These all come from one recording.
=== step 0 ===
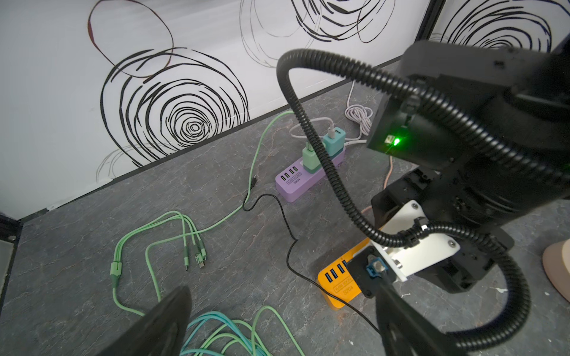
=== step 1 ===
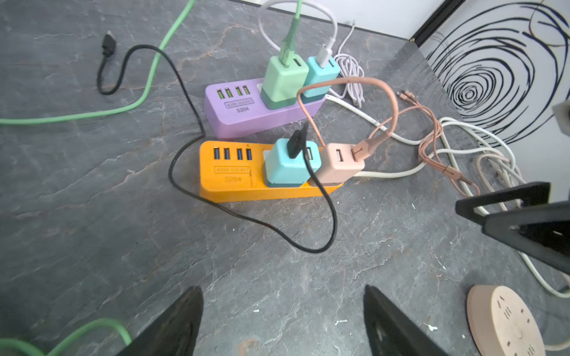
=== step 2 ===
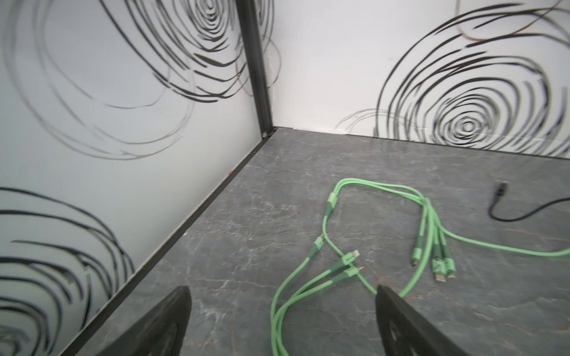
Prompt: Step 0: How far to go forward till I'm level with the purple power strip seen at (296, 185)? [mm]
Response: 268

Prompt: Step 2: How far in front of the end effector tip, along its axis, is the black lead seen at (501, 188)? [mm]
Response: 181

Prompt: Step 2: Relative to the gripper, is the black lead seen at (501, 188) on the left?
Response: no

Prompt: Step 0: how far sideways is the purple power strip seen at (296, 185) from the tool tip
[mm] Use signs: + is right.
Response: +29

